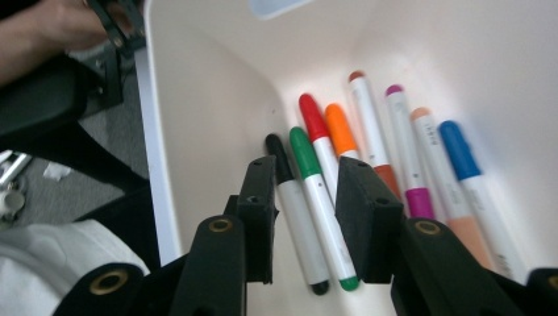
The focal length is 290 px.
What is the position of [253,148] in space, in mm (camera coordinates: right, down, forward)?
(-21, -8, 240)

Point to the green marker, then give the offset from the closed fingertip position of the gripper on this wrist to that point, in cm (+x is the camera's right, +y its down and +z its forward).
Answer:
(320, 198), offset (2.4, 2.5, 11.5)

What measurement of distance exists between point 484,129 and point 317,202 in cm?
13.2

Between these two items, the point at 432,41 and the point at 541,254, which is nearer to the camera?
the point at 541,254

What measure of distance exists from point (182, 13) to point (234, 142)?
87 mm

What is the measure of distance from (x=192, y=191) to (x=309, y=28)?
15.6 cm

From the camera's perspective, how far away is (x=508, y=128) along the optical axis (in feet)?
0.597

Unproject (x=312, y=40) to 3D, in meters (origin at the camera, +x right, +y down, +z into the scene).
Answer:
(0.027, -0.093, 0.226)

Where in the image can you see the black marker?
(296, 211)

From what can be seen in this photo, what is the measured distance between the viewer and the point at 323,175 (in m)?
0.232

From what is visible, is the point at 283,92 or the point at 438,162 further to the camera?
the point at 283,92

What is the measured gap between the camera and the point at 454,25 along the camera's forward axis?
0.193 m

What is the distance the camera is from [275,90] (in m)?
0.265

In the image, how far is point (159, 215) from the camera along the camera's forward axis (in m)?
0.273

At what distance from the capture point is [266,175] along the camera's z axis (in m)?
0.089

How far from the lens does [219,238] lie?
2.52 inches

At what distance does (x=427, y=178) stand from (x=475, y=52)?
9.0cm

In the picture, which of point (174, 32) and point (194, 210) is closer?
point (194, 210)

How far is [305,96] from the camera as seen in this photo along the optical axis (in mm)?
254
